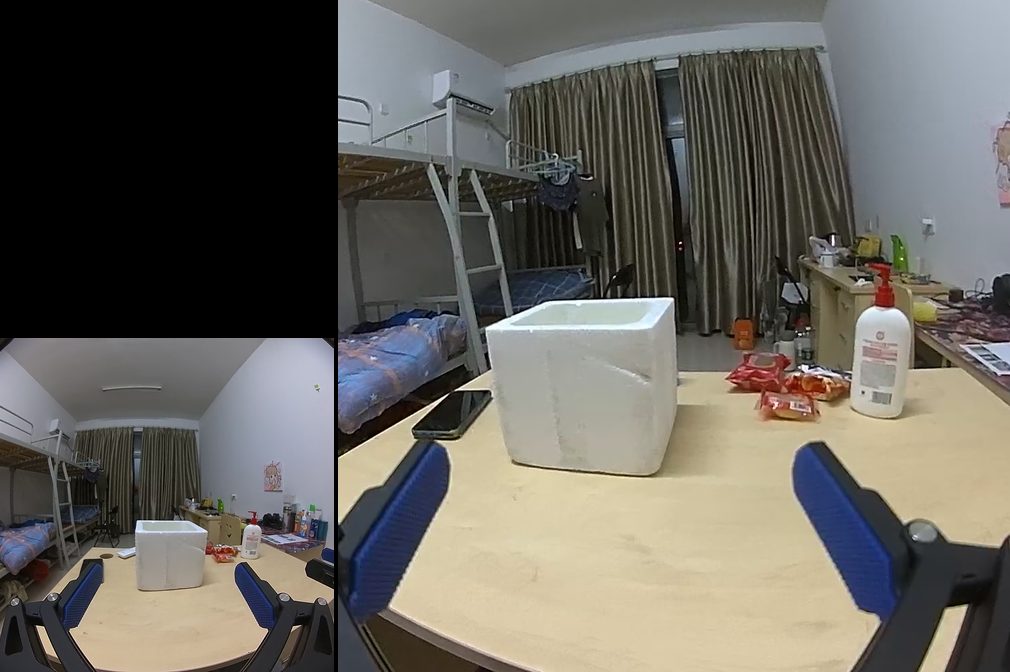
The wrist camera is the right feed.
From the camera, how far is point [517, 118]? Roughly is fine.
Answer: 371 cm
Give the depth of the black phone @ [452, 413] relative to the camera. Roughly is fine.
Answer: 54 cm
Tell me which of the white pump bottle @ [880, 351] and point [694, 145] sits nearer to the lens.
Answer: the white pump bottle @ [880, 351]
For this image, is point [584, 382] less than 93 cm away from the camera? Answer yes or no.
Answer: yes
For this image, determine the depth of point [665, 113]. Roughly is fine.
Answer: 361 cm
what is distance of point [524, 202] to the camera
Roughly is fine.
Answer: 391 cm
